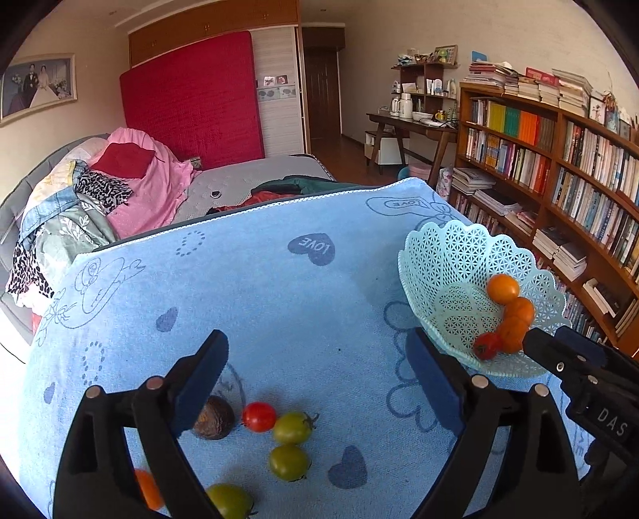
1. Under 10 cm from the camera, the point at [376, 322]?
no
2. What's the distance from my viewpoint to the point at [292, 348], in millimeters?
227 mm
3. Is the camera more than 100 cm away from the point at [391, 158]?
yes
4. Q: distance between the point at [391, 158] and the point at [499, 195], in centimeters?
157.0 cm
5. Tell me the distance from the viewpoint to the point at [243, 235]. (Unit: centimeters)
38.3 cm
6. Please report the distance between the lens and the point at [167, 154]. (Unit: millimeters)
1615 mm
